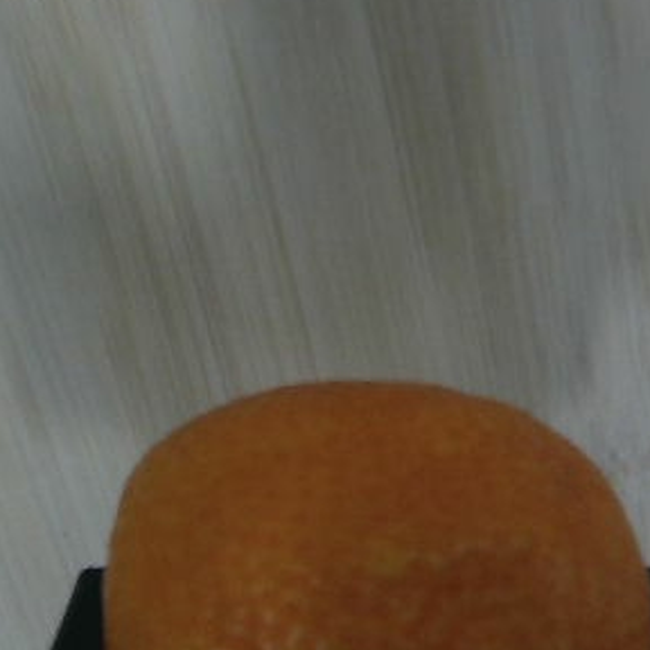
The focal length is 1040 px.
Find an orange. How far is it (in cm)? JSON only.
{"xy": [373, 581], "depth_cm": 11.5}
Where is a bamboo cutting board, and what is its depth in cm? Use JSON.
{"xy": [497, 89], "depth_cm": 18.7}
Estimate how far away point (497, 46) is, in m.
0.18
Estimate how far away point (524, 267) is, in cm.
19.6
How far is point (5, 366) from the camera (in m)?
0.19
